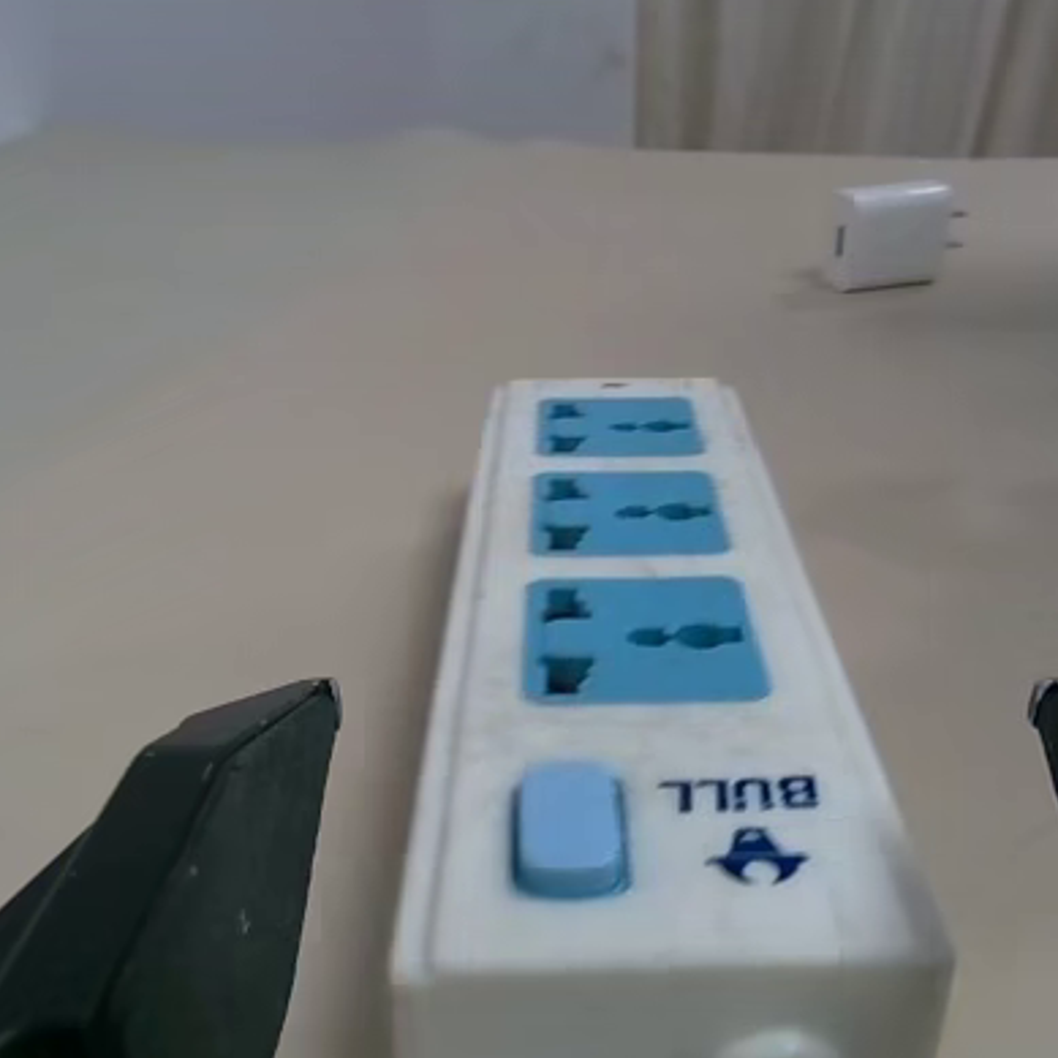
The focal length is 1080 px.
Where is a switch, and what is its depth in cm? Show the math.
Location: (572, 855)
Edges: (515, 830), (624, 830)
Size in the image = 624 - 515 = 109 px
Actual size: about 1.2 cm
Depth = focal length * actual size / size in the image = 1080 * 1.2 / 109 = 11.9 cm
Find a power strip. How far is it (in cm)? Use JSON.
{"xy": [670, 909], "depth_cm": 11.6}
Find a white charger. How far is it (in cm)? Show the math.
Location: (893, 227)
Edges: (889, 186), (889, 286)
Size in the image = 286 - 186 = 100 px
Actual size: about 3.7 cm
Depth = focal length * actual size / size in the image = 1080 * 3.7 / 100 = 40.0 cm
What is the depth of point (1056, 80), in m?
1.136
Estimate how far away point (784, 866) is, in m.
0.121
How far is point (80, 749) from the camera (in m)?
0.190
